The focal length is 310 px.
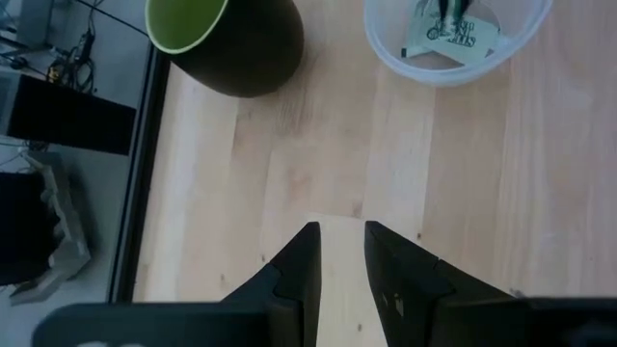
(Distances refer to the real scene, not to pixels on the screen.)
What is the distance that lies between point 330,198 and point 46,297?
2233 mm

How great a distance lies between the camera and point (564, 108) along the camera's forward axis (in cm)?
19.9

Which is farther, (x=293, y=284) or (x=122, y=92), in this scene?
(x=122, y=92)

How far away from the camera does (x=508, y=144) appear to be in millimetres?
210

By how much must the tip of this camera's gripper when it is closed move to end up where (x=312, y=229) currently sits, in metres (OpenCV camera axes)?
(-0.010, -0.002, -0.011)

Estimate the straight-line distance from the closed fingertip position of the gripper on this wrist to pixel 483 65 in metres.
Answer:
0.138

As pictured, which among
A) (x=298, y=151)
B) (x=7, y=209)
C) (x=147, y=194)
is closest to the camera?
(x=298, y=151)

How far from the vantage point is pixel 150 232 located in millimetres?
353

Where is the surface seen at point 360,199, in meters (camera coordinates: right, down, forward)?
(0.039, 0.018, 0.251)

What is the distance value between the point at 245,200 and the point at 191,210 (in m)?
0.071

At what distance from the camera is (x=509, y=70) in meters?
0.216

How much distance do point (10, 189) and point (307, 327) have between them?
2.333 m

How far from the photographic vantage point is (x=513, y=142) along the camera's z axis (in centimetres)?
20.9

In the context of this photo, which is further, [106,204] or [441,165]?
[106,204]

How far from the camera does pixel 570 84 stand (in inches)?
7.85

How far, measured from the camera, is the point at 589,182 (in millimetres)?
189

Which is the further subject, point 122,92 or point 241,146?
point 122,92

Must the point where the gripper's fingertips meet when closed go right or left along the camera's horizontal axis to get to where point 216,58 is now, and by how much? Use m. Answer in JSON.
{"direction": "left", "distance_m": 0.076}

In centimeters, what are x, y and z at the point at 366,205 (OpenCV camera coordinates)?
(4.4, 2.3, 24.8)

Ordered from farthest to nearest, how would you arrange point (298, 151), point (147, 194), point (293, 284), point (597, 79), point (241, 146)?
1. point (147, 194)
2. point (241, 146)
3. point (298, 151)
4. point (597, 79)
5. point (293, 284)

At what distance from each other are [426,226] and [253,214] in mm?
154

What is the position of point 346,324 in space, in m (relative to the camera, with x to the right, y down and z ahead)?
(0.028, 0.116, 0.245)

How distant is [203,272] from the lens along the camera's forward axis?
0.313 meters

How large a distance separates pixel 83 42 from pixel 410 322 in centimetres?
276.1

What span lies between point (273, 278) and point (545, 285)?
8.07 inches

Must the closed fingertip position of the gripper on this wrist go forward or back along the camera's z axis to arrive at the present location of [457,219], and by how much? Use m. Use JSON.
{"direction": "forward", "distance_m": 0.109}

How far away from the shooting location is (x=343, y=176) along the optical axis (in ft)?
0.851
